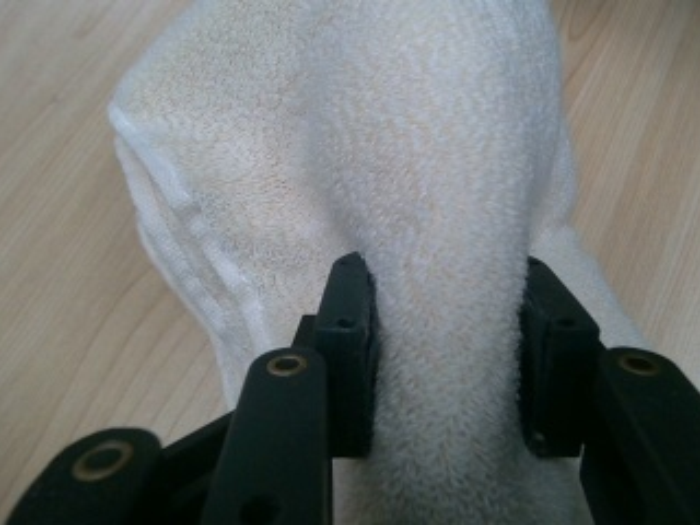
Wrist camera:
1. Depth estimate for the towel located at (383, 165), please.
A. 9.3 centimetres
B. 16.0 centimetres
A
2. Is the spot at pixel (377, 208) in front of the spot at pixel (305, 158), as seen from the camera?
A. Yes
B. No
A
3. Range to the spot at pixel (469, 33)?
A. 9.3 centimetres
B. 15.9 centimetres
A
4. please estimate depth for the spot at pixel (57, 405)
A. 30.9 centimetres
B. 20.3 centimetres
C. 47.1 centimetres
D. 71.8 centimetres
B
